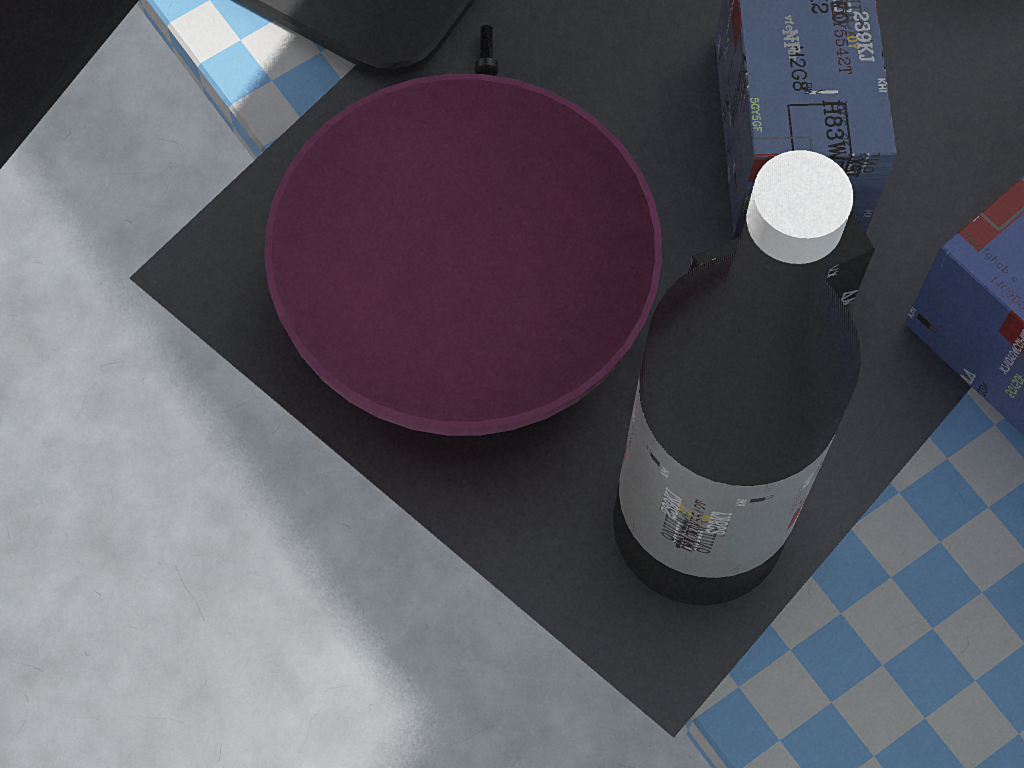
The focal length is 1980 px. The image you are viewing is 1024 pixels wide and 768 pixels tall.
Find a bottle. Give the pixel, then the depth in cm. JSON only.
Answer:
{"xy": [740, 394], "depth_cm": 66.9}

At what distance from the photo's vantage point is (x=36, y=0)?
2.501 feet

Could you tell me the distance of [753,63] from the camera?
34.53 inches

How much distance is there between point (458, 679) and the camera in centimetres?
156.5

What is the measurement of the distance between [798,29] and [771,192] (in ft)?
1.020

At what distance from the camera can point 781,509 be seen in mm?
757

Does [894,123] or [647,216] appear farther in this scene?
[894,123]

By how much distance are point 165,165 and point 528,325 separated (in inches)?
35.85

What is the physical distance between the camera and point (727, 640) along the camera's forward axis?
2.791 feet

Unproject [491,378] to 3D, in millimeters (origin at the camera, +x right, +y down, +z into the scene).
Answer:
(-9, -2, 891)

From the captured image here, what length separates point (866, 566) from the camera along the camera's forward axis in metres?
0.866

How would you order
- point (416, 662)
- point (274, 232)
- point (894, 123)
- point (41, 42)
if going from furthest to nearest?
point (416, 662) > point (894, 123) > point (274, 232) > point (41, 42)

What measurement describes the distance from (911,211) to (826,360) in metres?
0.288

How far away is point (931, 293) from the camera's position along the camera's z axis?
0.872m

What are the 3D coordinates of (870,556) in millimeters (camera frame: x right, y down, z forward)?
(157, 76, 868)

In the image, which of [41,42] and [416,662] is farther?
[416,662]

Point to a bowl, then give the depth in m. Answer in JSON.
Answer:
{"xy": [463, 253], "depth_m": 0.917}

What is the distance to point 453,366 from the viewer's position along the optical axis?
895mm

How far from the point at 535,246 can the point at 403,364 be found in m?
0.085
